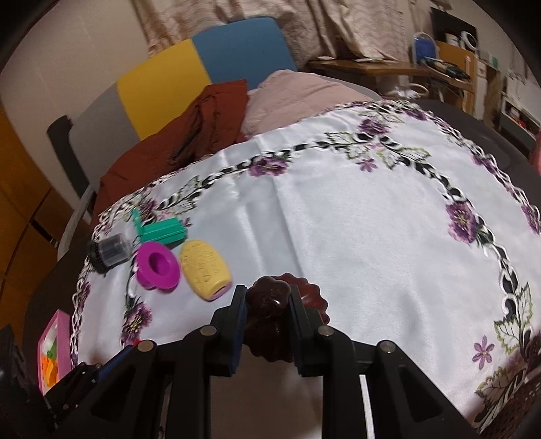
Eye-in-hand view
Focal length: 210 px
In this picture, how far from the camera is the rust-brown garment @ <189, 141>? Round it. Approx. 58 cm.
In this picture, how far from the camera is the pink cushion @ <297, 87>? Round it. Approx. 48 cm.
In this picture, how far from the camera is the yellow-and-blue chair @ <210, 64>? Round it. Approx. 61 cm.
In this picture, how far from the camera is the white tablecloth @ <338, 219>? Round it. Approx. 21 cm.
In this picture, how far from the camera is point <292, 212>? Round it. Approx. 23 cm.
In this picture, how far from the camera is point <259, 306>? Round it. Approx. 10 cm.
